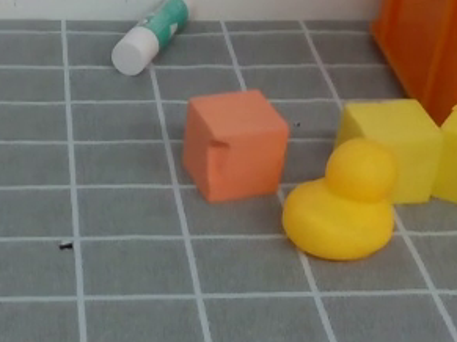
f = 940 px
Operator: The duck at <338, 217>: how wide? (Unit: centimetres)
Robot: Maybe 4.2 centimeters.
Operator: How far does the duck at <338, 217> lie from the point of view of this shot? (Unit: centimetres)
Robot: 39.8 centimeters, roughly.
